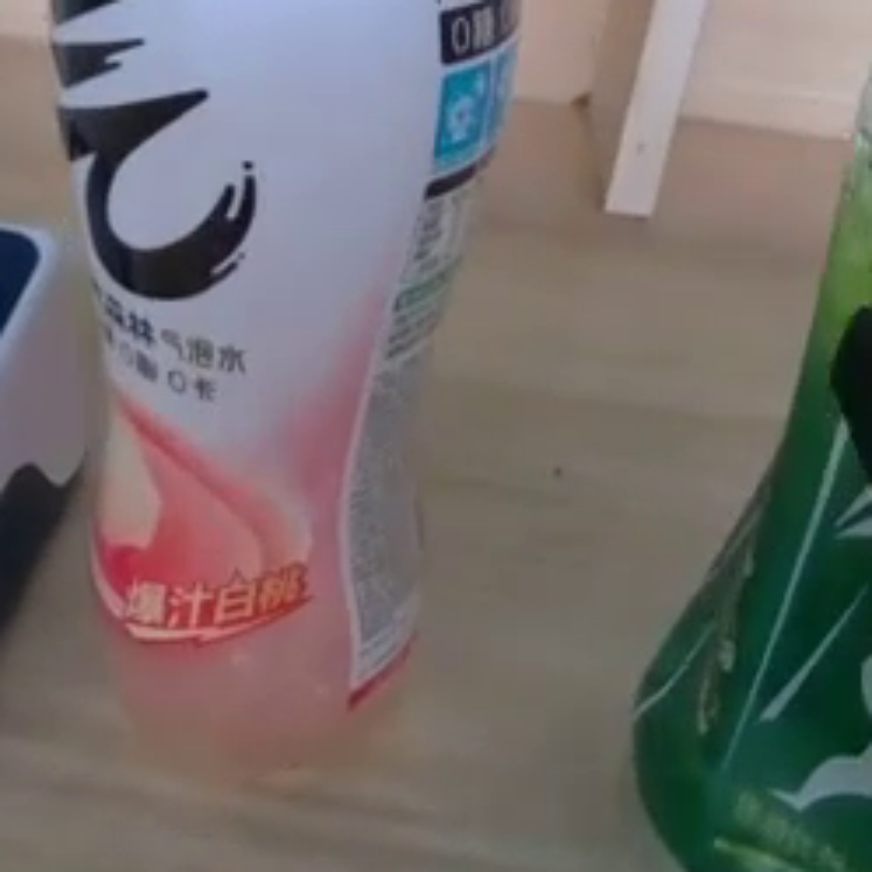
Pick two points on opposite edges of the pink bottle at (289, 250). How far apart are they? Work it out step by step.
Actual size: about 5.3 cm
Endpoints: (89, 250), (460, 250)
Size in pixels = 460 - 89 = 371 px
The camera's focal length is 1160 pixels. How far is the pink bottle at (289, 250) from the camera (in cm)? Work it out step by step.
Depth = focal length * actual size / size in pixels = 1160 * 5.3 / 371 = 16.6 cm
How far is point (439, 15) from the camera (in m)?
0.142
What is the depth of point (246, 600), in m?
0.196
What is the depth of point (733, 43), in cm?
47.2
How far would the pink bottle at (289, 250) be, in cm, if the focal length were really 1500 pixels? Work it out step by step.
Depth = focal length * actual size / size in pixels = 1500 * 5.3 / 371 = 21.4 cm
